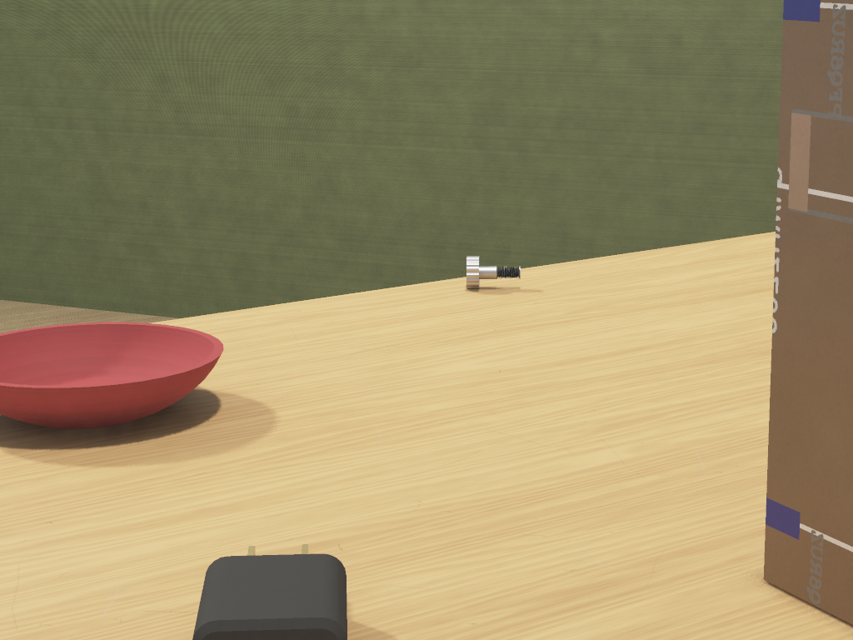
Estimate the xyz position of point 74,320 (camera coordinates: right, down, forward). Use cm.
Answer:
(-96.7, 0.1, 480.7)

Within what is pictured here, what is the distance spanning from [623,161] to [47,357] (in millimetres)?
3630

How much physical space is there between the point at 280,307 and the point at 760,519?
31.1cm

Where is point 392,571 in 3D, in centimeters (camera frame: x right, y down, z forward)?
(-0.8, 6.2, 43.2)

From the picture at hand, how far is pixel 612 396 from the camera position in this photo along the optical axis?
0.590 m

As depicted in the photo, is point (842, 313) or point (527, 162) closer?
point (842, 313)

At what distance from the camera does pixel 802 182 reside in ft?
1.288

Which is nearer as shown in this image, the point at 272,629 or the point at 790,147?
the point at 272,629

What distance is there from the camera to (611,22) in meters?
4.107

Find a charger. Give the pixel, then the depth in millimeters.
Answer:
(273, 598), 372 millimeters

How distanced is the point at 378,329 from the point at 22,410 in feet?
0.611

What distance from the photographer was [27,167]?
16.218 feet

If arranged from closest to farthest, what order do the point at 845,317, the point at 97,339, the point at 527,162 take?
the point at 845,317 → the point at 97,339 → the point at 527,162

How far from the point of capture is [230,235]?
15.395ft

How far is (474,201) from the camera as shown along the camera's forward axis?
14.291 feet

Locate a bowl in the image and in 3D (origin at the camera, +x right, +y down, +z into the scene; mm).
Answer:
(100, 364), at (-113, 15, 608)

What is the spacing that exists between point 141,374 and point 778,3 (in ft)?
11.545

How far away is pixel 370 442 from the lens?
540 millimetres

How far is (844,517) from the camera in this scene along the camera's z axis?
0.392 metres
